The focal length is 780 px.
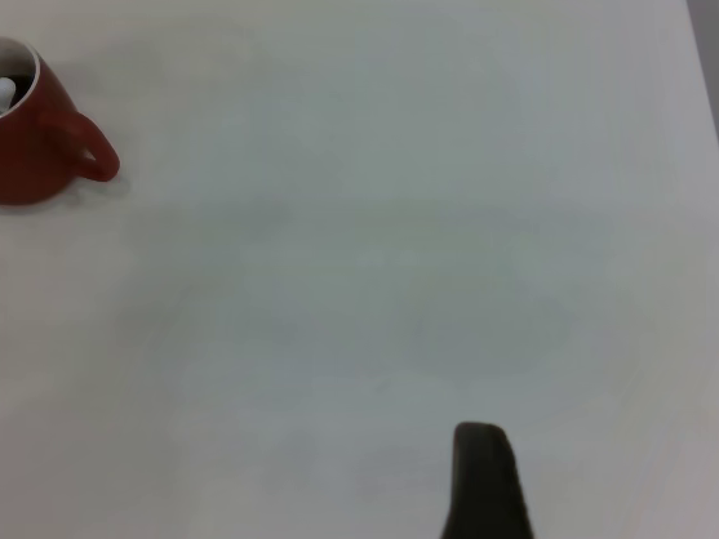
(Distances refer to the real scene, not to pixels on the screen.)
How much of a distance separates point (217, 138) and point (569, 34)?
0.298m

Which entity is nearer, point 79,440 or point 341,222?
point 79,440

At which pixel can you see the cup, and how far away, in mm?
[14, 160], 517 mm

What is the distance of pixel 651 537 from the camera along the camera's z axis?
1.504 feet

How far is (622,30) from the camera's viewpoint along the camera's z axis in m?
0.647

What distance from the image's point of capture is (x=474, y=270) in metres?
0.538

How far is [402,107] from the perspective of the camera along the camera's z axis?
1.979 ft

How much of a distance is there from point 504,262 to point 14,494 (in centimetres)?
33.9

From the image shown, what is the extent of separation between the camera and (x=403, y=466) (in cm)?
47.3

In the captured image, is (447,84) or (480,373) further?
(447,84)

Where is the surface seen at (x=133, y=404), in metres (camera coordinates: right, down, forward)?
(-0.140, 0.084, 0.487)

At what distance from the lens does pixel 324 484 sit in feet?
1.531

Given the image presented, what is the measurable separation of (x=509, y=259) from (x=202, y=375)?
22.1cm

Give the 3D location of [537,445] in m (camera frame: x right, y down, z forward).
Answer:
(0.108, 0.107, 0.481)

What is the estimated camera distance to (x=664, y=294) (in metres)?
0.534

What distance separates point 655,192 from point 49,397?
434 mm

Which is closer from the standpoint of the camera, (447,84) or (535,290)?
(535,290)

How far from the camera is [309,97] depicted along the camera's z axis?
1.987ft
